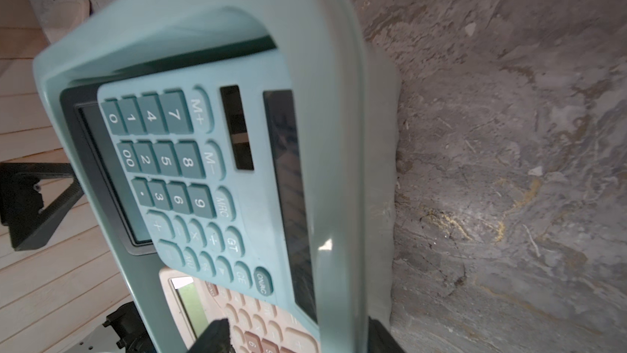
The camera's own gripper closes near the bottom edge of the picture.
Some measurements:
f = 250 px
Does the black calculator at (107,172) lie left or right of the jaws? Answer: Left.
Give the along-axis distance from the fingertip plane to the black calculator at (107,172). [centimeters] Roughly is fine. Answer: Approximately 9cm.
